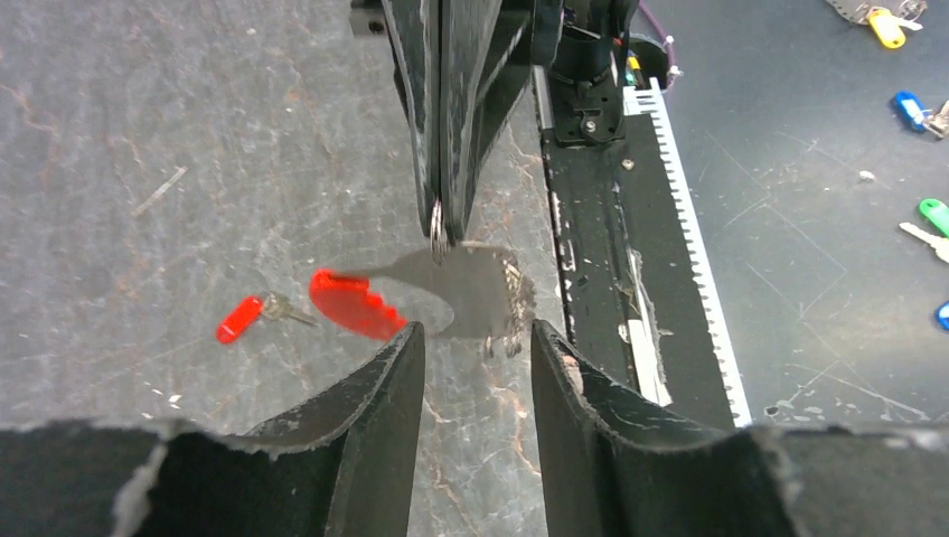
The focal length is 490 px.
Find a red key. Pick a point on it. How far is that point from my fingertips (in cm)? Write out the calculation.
Where the fingertips would meet: at (475, 330), depth ≈ 14.9 cm
Red key: at (245, 313), depth ≈ 42.4 cm
Ahead = object depth - fingertip depth = 42.4 - 14.9 = 27.5 cm
Right of the fingertips ≈ -20.6 cm
Down from the fingertips ≈ 2.0 cm
Total distance = √(ahead² + right² + down²) = √(27.5² + (-20.6)² + 2.0²) = 34.4 cm
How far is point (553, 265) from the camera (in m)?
0.432
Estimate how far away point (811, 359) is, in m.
0.384
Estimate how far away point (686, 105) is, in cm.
49.7
